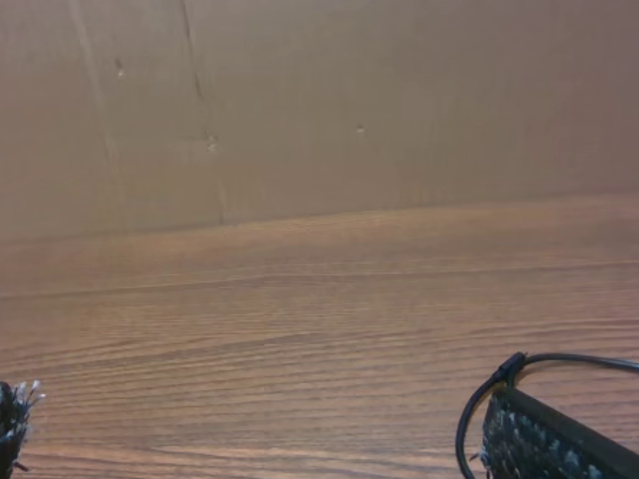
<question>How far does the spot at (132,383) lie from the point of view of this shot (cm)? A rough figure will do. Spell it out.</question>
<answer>Thirty-seven centimetres</answer>
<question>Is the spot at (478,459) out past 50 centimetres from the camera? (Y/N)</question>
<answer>N</answer>
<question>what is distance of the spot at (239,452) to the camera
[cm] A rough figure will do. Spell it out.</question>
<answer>Thirty centimetres</answer>
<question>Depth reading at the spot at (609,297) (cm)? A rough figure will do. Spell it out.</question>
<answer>Forty-two centimetres</answer>
